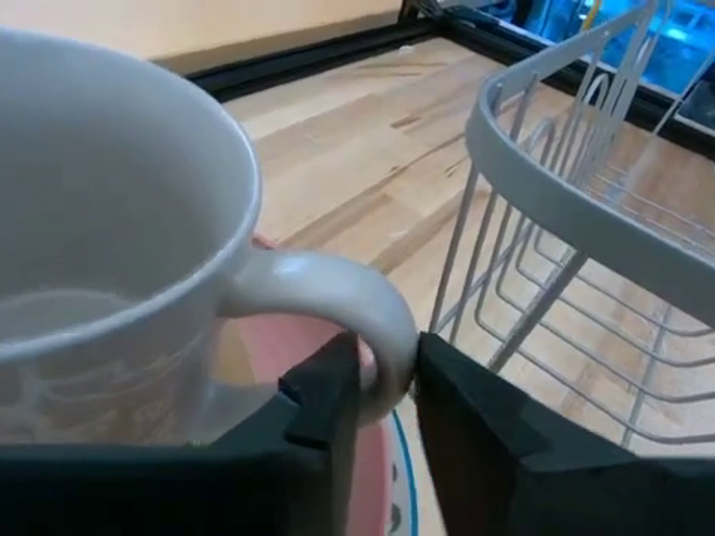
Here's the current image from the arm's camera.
Q1. Need the farther of pixel column 163, row 512 and pixel column 662, row 244 from the camera.
A1. Looks like pixel column 662, row 244.

Q2. Can you estimate how far pixel column 528, row 235 is from pixel column 200, row 512? (in inches)
A2. Best guess: 12.5 in.

Q3. How far back from the lens is pixel column 385, row 302? (in inches)
A3. About 3.8 in.

